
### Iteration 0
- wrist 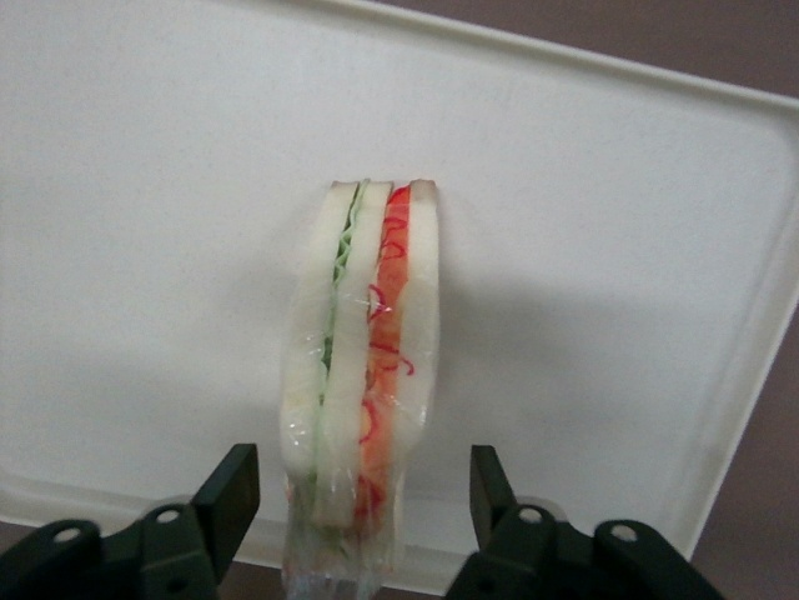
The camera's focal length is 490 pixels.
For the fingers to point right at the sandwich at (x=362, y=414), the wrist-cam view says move up.

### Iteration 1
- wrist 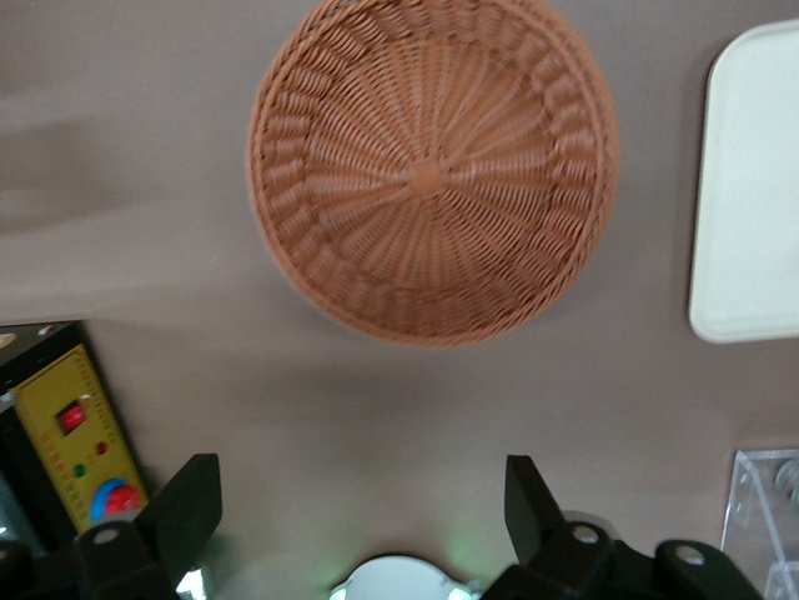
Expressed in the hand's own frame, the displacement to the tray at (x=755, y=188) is 0.32m right, 0.11m up and 0.27m forward.
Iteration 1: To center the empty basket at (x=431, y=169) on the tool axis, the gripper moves 0.04m right and 0.13m up.
